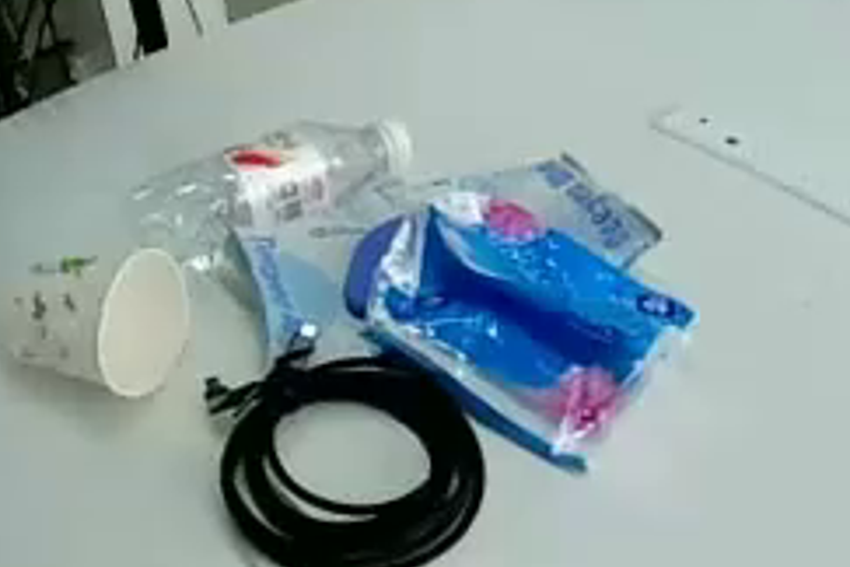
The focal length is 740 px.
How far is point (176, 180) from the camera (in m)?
0.414
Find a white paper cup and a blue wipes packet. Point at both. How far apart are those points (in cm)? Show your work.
White paper cup: at (92, 320), depth ~ 31.5 cm
Blue wipes packet: at (543, 337), depth ~ 32.4 cm
Difference in the image plane ~ 20.1 cm
Depth difference = 32.4 - 31.5 = 0.9 cm
Total distance = sqrt(difference in the image plane**2 + depth difference**2) = sqrt(20.1**2 + 0.9**2) = 20.1 cm
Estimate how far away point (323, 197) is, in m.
0.423
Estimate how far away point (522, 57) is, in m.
0.609
